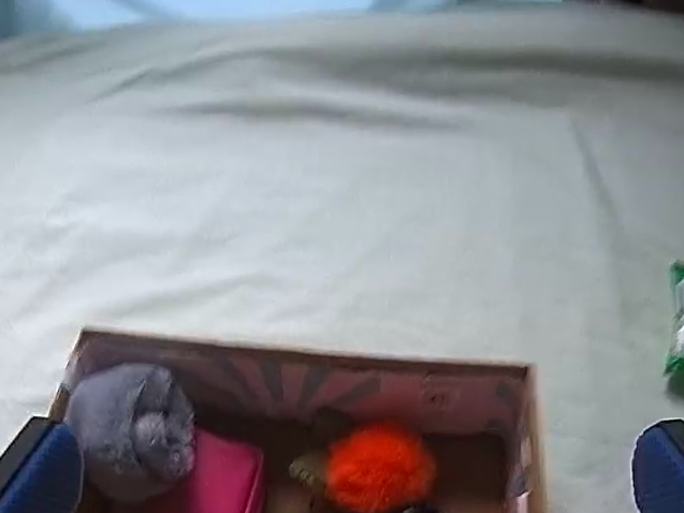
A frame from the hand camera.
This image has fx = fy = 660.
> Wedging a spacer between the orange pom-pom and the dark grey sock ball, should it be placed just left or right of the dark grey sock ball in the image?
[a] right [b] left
[a]
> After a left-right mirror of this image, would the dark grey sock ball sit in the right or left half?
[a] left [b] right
[b]
